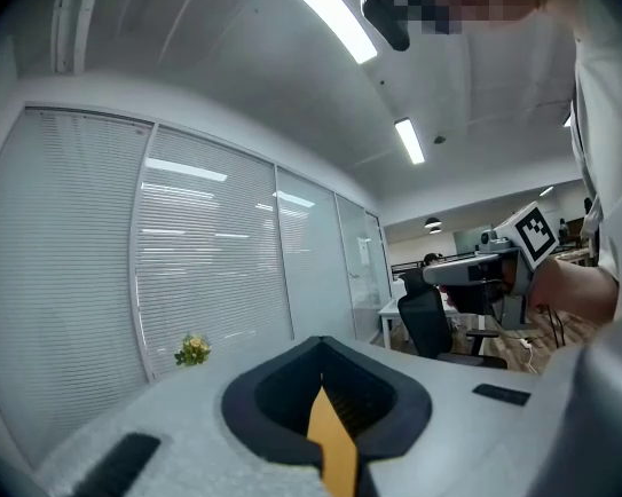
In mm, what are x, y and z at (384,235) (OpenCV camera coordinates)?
(1691, -311, 3787)

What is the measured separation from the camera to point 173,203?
912mm

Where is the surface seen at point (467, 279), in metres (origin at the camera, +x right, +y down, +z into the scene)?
(0.197, 0.039, 0.169)

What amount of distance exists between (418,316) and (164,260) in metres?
1.560

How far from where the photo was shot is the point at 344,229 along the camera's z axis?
2.414m

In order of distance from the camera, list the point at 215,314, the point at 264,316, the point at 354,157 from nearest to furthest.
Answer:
the point at 215,314
the point at 264,316
the point at 354,157

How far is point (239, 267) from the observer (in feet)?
3.894

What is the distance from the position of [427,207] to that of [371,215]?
1.246 metres

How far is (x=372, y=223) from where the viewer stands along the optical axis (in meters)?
3.414

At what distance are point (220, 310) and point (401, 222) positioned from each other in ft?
12.807

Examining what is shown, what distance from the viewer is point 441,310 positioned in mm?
1007

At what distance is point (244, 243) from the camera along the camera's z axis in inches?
49.17

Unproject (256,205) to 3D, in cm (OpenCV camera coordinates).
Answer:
(-45.7, -35.8, 138.4)

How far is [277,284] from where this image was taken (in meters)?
1.403

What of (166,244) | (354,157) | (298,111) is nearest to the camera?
(166,244)

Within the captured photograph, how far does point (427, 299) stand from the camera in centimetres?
101.4

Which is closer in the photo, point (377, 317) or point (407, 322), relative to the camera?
point (407, 322)

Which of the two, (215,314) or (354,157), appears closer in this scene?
(215,314)

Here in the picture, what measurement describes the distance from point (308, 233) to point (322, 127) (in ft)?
5.955

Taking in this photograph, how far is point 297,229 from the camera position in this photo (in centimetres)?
169.0

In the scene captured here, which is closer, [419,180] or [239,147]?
[239,147]

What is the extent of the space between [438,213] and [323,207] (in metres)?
2.794

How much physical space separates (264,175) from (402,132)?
1789mm
